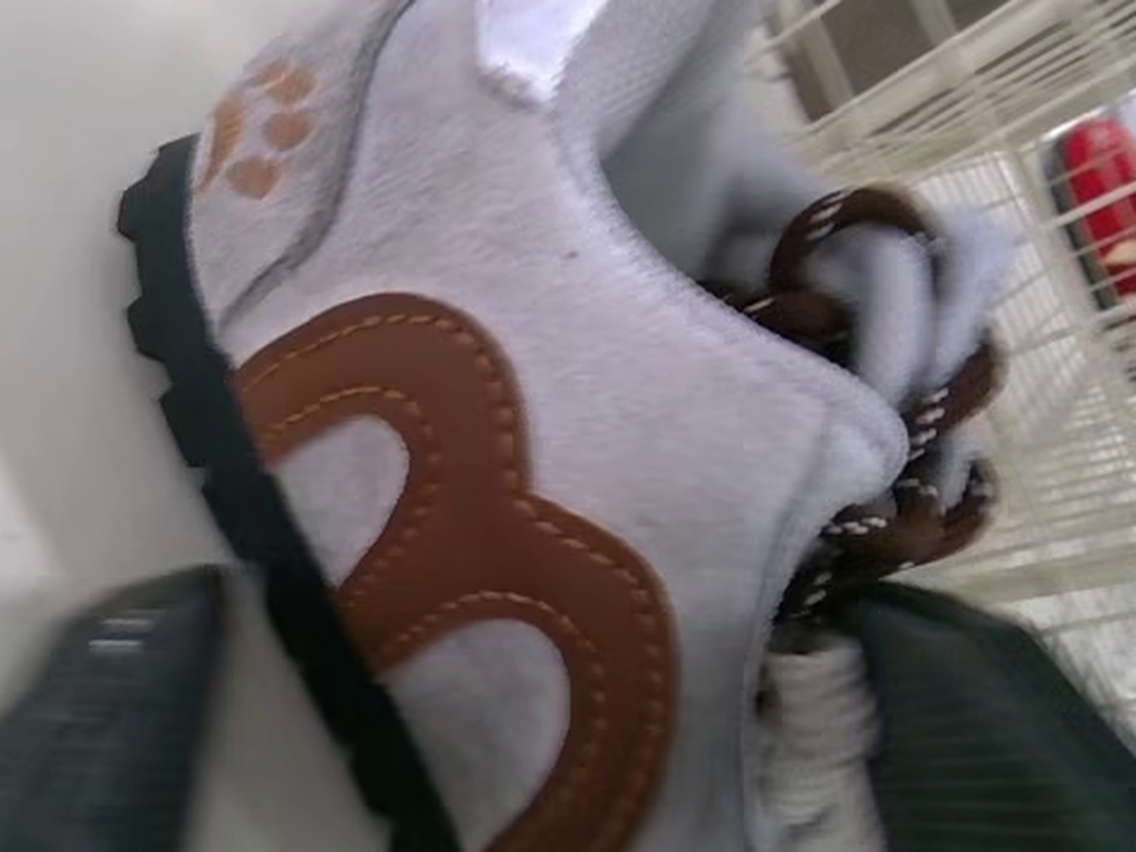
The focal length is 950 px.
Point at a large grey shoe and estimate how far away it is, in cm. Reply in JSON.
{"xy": [561, 482], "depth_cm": 8.8}
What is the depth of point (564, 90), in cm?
8.5
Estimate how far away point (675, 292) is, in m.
0.083
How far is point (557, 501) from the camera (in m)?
0.089
